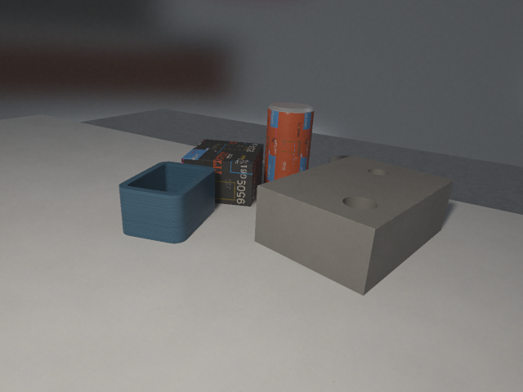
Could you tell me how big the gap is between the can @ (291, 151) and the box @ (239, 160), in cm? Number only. 0.5
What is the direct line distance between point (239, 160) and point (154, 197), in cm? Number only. 14.3
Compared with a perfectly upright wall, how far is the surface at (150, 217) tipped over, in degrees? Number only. 0
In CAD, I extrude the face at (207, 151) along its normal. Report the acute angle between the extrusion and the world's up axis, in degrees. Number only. 0
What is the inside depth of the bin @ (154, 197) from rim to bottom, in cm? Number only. 4.6
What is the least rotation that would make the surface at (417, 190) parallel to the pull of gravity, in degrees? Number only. 90
